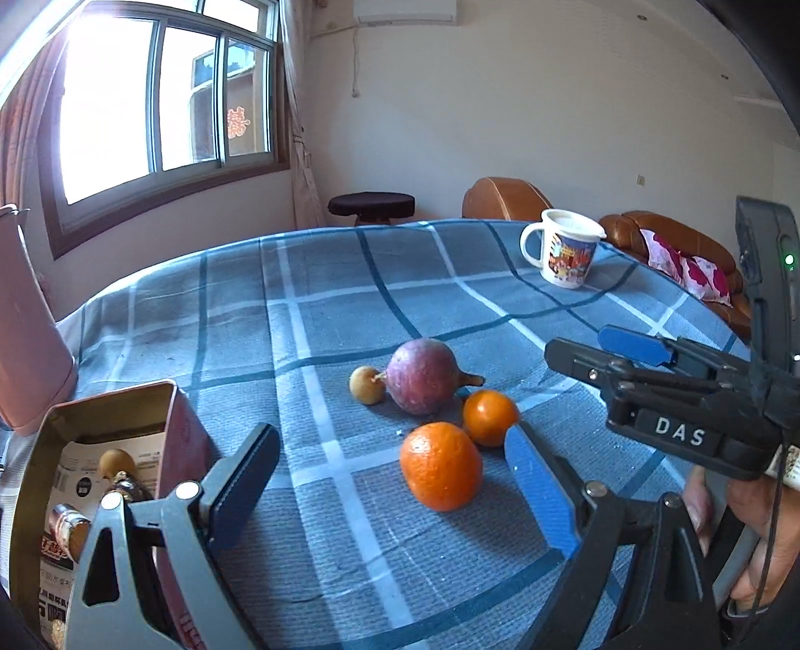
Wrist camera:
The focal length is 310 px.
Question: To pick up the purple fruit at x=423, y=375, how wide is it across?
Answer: about 5 cm

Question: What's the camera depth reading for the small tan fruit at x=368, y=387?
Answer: about 21 cm

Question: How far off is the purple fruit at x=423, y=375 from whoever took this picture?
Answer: about 18 cm

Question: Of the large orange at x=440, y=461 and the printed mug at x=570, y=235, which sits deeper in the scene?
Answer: the printed mug

